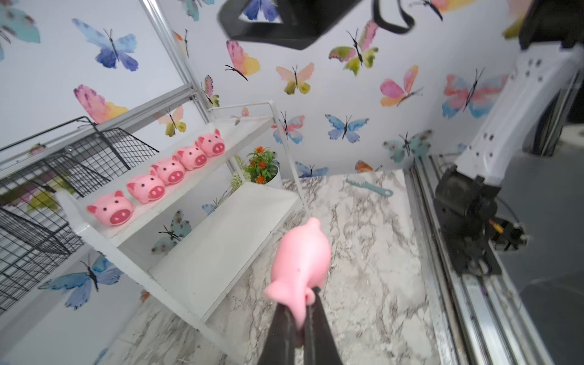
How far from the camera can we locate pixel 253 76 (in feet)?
2.183

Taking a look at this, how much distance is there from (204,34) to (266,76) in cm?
21.8

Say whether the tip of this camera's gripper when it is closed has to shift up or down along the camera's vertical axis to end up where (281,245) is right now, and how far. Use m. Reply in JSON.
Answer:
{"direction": "up", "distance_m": 0.024}

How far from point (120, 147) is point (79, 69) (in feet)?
0.567

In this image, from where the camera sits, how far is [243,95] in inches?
28.09

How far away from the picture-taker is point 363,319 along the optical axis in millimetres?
391

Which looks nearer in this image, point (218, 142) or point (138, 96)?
point (218, 142)

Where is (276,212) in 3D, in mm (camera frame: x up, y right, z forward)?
(-53, -40, 438)

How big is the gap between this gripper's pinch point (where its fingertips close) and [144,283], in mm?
228

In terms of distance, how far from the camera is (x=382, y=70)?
592mm

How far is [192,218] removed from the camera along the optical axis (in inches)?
29.03

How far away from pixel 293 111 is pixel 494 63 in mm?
553

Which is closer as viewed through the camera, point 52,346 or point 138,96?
point 52,346

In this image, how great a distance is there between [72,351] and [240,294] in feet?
1.184

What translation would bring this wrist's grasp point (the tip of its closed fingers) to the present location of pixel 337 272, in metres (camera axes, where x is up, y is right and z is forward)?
(-0.138, 0.098, 0.380)

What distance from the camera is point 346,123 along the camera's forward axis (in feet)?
2.319

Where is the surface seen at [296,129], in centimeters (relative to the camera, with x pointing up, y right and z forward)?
(19.5, 0.5, 75.9)

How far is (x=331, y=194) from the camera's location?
69.8 cm

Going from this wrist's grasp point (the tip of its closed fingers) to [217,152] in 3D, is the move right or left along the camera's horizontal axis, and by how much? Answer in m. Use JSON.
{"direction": "left", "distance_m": 0.110}

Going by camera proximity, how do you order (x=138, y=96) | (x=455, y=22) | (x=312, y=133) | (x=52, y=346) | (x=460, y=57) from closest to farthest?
(x=52, y=346)
(x=455, y=22)
(x=460, y=57)
(x=138, y=96)
(x=312, y=133)

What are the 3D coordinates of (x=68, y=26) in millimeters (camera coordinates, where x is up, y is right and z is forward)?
(334, -505, 456)

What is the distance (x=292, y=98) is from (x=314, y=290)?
678 millimetres

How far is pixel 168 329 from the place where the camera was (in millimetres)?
481

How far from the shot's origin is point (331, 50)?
0.593m

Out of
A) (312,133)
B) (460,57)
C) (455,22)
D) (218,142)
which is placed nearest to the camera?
(218,142)

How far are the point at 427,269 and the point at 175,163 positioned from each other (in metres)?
0.508

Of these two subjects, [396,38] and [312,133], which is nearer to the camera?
[396,38]
